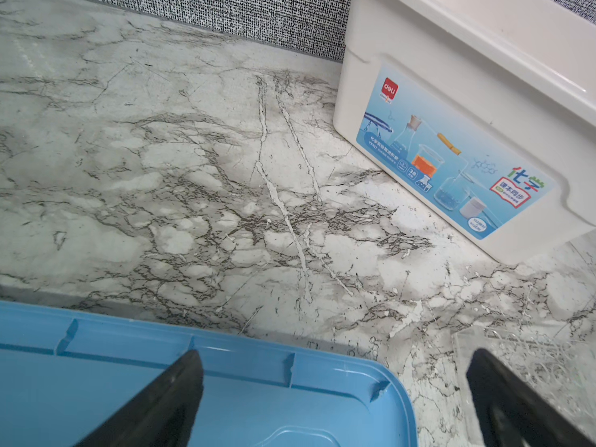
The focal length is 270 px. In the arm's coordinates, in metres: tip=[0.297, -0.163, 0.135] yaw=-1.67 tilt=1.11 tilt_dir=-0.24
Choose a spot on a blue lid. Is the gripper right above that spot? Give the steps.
Blue lid: at (38, 370)
Spot straight below the gripper: (286, 395)
Gap right in the picture ≈ -0.152 m
Gap up in the picture ≈ 0.013 m
Picture right, in the arm's axes = (cos(yaw), sin(yaw)) = (cos(-1.67), sin(-1.67)) = (-0.099, -0.995)
Picture up, in the arm's axes = (-sin(yaw), cos(yaw)) = (0.995, -0.099)
Move = gap right × picture right + gap up × picture up = -0.152 × (-0.099, -0.995) + 0.013 × (0.995, -0.099) = (0.028, 0.150) m
Target = tip + move = (0.297, -0.163) + (0.028, 0.150) = (0.325, -0.013) m
Distance to move = √(0.028² + 0.150²) = 0.153 m
Lined up (within 0.02 m)? 0.153 ≥ 0.02, so no
